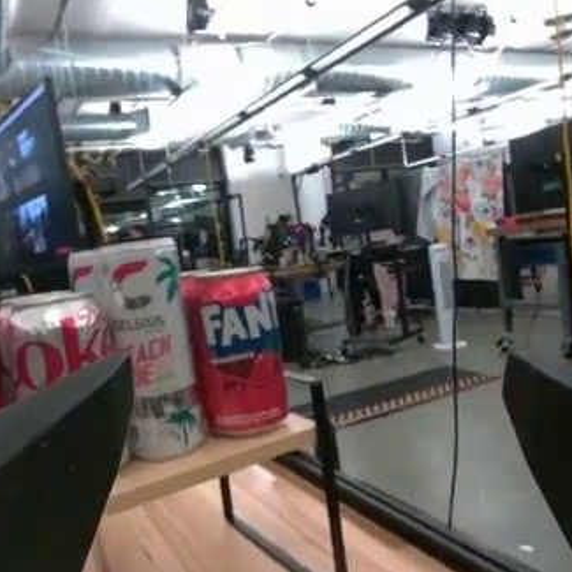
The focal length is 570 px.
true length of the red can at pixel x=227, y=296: 121mm
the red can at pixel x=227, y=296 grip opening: 64mm
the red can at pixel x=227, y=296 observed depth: 414mm
